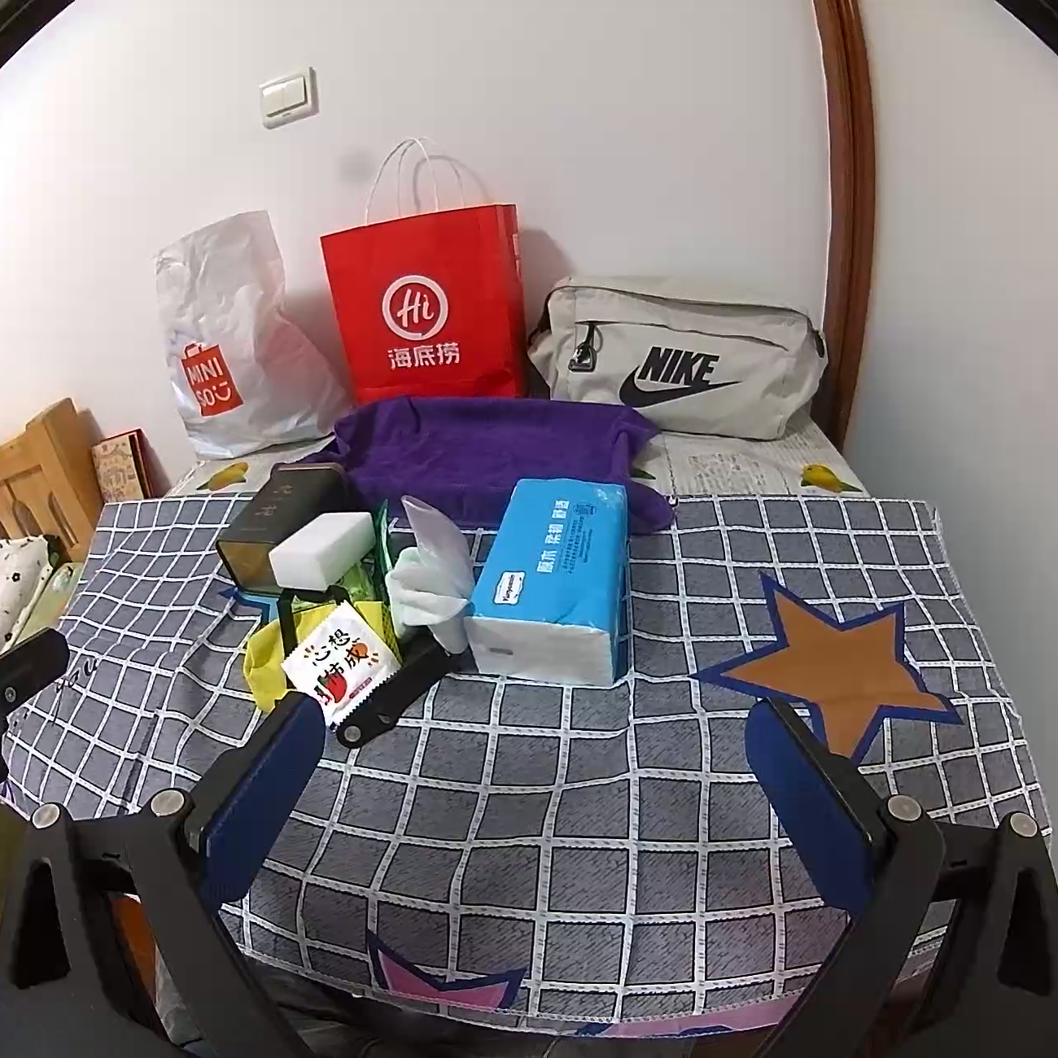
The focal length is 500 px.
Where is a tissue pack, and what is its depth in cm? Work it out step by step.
Pixel: (548, 592)
Endpoints: (481, 574), (622, 586)
Span in pixels = sqrt((622 - 481)^2 + (586 - 574)^2) = 142 px
True span: about 8.8 cm
Depth = focal length * true span / span in pixels = 500 * 8.8 / 142 = 31.0 cm
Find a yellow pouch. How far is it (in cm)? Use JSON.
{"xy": [264, 652], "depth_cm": 30.3}
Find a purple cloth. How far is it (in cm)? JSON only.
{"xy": [458, 453], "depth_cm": 55.0}
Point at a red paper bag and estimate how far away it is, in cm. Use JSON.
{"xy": [426, 291], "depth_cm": 53.3}
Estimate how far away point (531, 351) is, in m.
0.612
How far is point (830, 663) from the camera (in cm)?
29.8
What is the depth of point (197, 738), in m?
0.269
